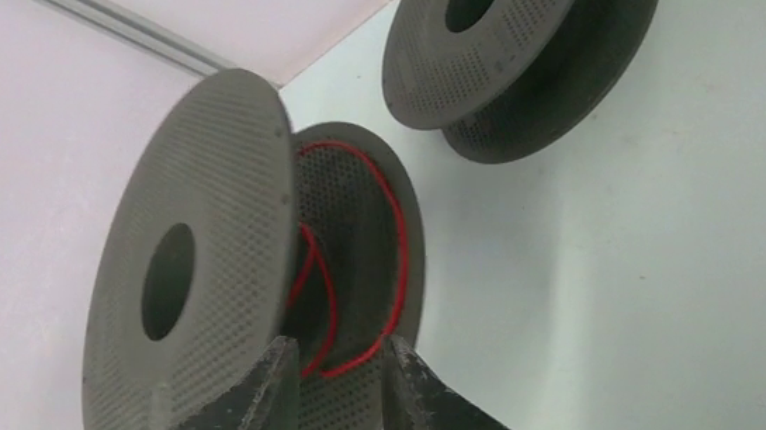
<question>Moving your eyes downward from the top of the picture, which do you hit first: the big spool @ (263,246) or the dark grey perforated spool @ (544,3)?</question>
<answer>The dark grey perforated spool</answer>
<question>Measuring how far the big spool @ (263,246) is from the dark grey perforated spool @ (544,3), with the tape's end hooked on the big spool @ (263,246), which way does the tape run across the photo: left or right?</question>
<answer>Right</answer>
<question>If the dark grey perforated spool @ (544,3) and the big spool @ (263,246) swapped places, would the dark grey perforated spool @ (544,3) end up farther from the camera than it is now?</question>
<answer>No</answer>
